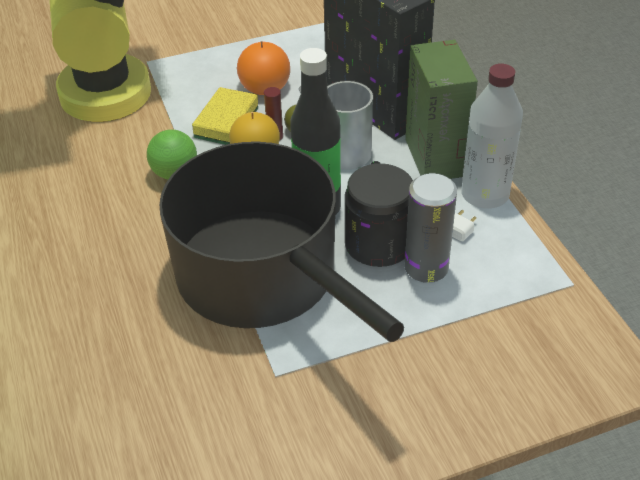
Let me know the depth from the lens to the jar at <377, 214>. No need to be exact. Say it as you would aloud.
one hundred seven centimetres
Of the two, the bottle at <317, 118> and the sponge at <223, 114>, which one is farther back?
the sponge
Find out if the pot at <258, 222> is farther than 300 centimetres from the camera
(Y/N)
N
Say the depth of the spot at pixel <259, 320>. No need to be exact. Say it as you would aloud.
one hundred six centimetres
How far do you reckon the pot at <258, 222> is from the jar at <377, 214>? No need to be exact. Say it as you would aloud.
nineteen centimetres
